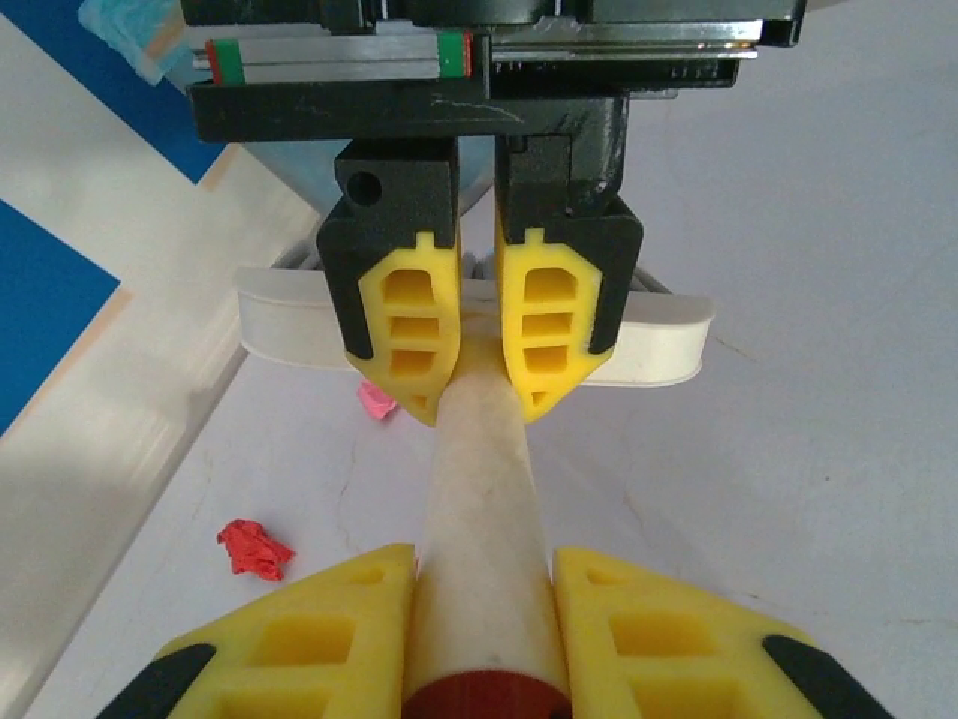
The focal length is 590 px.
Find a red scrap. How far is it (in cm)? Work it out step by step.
Pixel: (255, 553)
Edges: (223, 529), (282, 577)
Size in the image = sqrt((282 - 223)**2 + (577 - 529)**2) = 76 px
Actual size ~ 5.5 cm
Depth = focal length * actual size / size in the image = 590 * 5.5 / 76 = 42.7 cm
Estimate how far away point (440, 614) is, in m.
0.079
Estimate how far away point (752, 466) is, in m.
0.287
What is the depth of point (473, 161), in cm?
52.7
